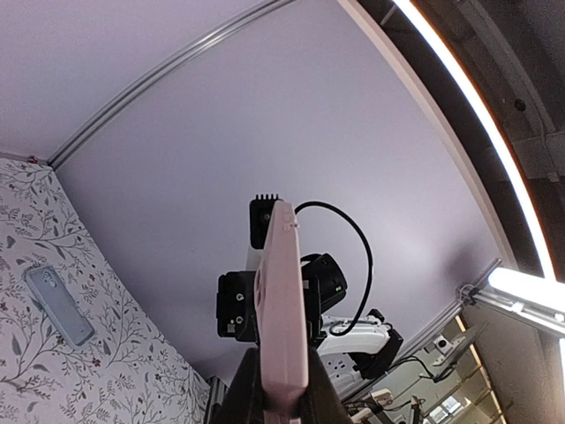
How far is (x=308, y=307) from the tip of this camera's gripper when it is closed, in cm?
20.2

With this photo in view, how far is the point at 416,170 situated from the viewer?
0.780 meters

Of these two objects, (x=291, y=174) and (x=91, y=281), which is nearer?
(x=91, y=281)

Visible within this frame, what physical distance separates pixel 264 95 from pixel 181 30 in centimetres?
26.9

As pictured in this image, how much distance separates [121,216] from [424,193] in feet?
2.670

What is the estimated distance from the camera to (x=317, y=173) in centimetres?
74.8

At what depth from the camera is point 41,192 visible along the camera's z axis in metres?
0.528

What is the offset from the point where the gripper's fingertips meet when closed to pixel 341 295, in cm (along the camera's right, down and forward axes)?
(7.9, 6.1, 27.9)

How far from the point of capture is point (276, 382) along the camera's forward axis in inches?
2.56

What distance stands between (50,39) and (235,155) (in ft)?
1.610

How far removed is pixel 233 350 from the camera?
724mm

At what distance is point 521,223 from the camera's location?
2226 millimetres

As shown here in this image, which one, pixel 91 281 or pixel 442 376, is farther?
pixel 442 376

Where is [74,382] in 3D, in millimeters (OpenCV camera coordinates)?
(-299, 254, 316)

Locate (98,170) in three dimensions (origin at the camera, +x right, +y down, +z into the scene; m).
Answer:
(-0.474, -0.099, 0.685)

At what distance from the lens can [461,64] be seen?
159.2cm

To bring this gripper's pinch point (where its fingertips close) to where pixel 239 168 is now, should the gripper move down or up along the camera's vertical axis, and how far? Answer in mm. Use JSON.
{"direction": "up", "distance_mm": 148}

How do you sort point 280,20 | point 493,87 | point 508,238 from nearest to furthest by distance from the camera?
1. point 280,20
2. point 493,87
3. point 508,238

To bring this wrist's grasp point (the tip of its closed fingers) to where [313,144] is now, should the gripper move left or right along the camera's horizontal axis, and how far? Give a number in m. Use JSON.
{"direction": "right", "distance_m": 0.085}

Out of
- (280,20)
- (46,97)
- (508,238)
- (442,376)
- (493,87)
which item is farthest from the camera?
(508,238)

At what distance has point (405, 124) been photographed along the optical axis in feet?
2.549

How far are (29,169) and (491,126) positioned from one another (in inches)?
93.61

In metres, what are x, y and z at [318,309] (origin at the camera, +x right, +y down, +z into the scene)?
(0.038, 0.101, 0.285)

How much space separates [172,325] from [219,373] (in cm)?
18.3

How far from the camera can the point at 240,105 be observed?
2.381ft

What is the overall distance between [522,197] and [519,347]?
2603 millimetres

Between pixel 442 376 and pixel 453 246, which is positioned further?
pixel 453 246
